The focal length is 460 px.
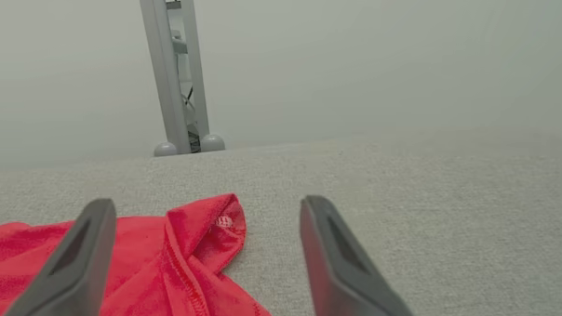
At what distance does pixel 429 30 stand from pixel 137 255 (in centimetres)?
57.5

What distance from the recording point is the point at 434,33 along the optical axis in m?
0.705

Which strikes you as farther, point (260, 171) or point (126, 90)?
point (126, 90)

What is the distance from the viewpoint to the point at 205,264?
0.882 feet

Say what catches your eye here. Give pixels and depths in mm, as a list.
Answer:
- hem [207, 230]: 281 mm

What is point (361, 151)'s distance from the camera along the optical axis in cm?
42.3

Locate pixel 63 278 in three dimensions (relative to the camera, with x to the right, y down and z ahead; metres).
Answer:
(-0.039, 0.022, 0.077)

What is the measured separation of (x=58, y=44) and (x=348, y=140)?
44.6 cm

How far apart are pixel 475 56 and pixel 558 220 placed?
45.2 centimetres

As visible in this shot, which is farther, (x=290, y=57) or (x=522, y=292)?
(x=290, y=57)

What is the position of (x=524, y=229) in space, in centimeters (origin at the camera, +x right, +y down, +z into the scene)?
(15.5, 4.6, 32.3)

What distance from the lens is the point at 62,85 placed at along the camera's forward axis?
64.9cm

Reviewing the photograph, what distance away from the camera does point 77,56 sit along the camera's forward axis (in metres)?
0.633

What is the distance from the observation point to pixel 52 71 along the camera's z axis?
0.636 metres

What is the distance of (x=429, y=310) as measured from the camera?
259mm

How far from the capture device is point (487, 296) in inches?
10.60

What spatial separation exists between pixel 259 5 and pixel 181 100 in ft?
0.596

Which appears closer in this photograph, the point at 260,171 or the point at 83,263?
the point at 83,263
